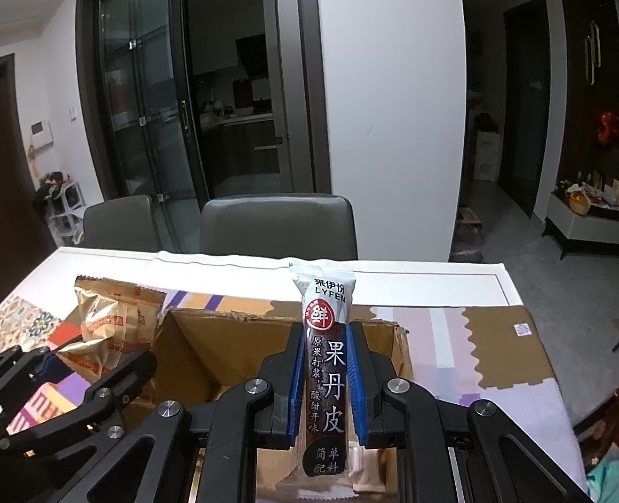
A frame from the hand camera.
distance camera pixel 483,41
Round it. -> about 233 cm
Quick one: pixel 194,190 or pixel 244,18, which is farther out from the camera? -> pixel 244,18
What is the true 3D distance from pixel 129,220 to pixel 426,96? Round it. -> about 119 cm
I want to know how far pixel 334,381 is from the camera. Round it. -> about 10 cm
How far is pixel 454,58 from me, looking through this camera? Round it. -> about 86 cm
